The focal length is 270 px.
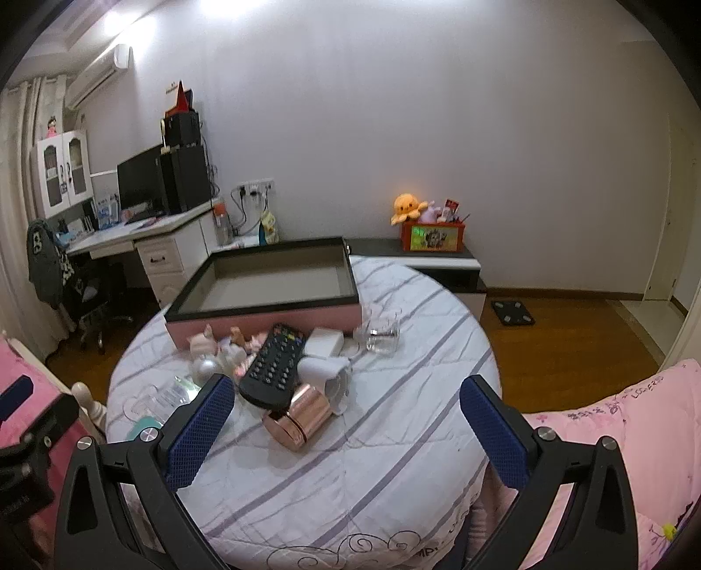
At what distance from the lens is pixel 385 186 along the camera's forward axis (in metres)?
1.405

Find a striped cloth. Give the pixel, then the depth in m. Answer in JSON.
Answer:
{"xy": [350, 473], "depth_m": 0.198}

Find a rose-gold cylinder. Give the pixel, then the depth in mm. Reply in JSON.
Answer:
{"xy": [300, 416], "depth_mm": 218}

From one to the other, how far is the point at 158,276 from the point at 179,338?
116.6 centimetres

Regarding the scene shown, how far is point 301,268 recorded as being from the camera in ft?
1.757

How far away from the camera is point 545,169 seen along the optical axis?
1196 mm

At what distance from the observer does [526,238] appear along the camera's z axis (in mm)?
1447

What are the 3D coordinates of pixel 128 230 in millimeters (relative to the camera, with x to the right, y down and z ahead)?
(-1250, -405, 1152)

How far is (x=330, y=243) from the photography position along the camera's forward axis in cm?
53.1

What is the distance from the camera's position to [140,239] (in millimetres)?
1097

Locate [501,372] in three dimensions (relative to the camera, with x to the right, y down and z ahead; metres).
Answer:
(0.754, 0.344, 1.119)

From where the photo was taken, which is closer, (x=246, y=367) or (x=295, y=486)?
(x=295, y=486)

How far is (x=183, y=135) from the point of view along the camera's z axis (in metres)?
1.060

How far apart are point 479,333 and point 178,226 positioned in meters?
1.381

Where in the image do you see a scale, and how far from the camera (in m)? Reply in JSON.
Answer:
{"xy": [512, 312], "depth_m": 1.489}

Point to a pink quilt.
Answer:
(661, 446)

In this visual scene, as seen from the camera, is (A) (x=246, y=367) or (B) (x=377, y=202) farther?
(B) (x=377, y=202)

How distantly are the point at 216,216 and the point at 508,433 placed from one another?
1.675 meters

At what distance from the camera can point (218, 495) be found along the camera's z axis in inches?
6.80

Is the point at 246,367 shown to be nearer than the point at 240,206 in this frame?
Yes

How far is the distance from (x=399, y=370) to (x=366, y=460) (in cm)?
11.8

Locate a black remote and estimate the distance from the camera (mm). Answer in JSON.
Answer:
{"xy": [274, 368], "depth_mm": 246}

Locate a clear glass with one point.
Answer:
(378, 335)
